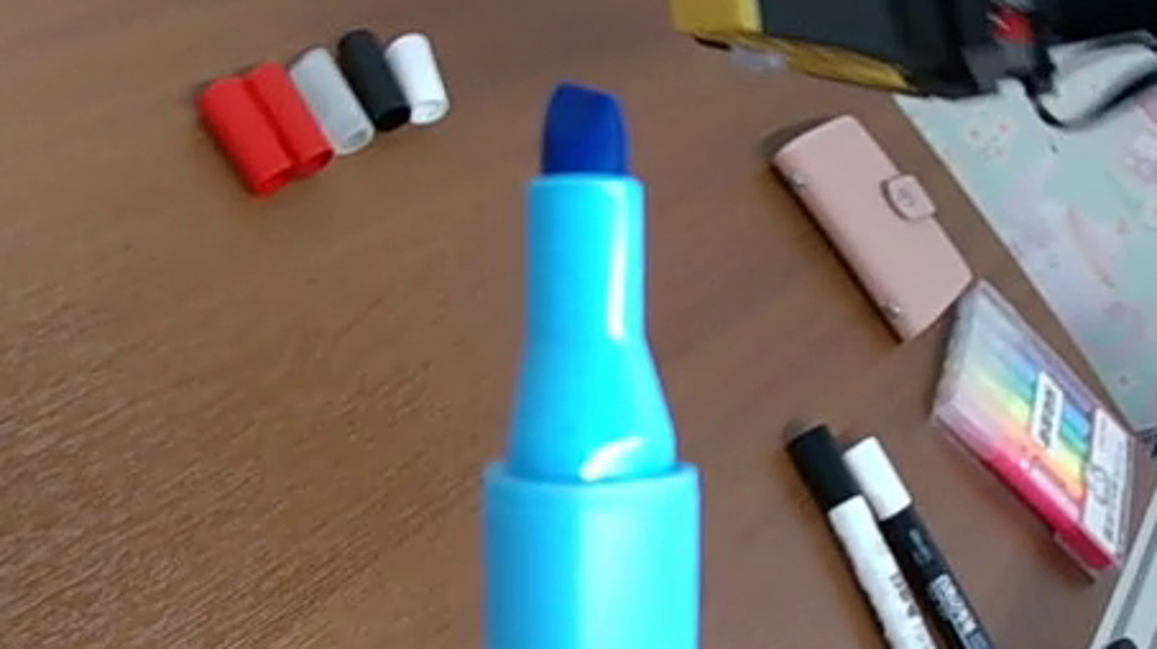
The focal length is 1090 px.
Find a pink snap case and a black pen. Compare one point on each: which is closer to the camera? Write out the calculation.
Pink snap case: at (869, 208), depth ≈ 49.3 cm
Black pen: at (913, 542), depth ≈ 39.4 cm
Depths: 39.4 < 49.3
Answer: black pen
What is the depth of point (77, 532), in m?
0.24
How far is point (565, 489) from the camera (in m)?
0.06
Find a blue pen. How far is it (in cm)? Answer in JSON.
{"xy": [593, 525], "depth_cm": 6.3}
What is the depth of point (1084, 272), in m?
0.63
